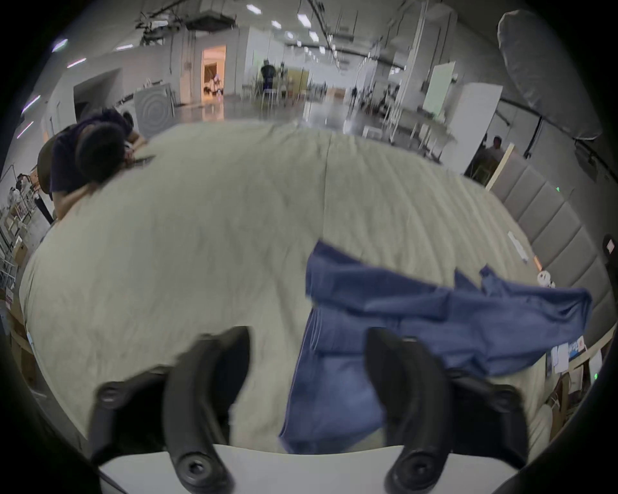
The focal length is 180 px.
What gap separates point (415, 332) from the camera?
0.197 m

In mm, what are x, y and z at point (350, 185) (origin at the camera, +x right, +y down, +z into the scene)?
(92, -140, 390)

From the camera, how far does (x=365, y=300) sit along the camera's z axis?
0.676 feet

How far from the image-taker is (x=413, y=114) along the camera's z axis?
2.184 meters

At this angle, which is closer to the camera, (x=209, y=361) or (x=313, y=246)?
(x=209, y=361)

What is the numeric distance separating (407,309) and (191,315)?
0.252 meters

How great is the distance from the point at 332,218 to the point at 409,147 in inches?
145.24

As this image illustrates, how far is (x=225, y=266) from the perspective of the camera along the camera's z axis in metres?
0.213

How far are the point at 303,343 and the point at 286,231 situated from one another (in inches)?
6.23

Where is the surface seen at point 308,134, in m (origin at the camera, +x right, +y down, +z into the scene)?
(-0.004, -0.438, 0.626)

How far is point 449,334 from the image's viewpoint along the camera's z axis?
187 mm

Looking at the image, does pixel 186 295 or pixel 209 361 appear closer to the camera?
pixel 209 361

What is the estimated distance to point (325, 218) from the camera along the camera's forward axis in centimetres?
29.9

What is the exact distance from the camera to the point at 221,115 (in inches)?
117.92

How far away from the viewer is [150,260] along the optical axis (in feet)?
0.641

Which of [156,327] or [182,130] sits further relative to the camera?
[182,130]

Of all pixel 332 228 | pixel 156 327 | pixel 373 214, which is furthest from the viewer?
pixel 373 214

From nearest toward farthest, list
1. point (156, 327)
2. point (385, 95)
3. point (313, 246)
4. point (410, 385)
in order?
1. point (410, 385)
2. point (156, 327)
3. point (313, 246)
4. point (385, 95)

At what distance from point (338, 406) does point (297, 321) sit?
10.0 cm

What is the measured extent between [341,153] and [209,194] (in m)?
0.417

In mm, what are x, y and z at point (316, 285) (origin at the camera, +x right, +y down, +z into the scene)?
(8, 45, 212)

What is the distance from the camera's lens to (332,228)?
0.934 feet

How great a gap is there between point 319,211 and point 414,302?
20.6 centimetres
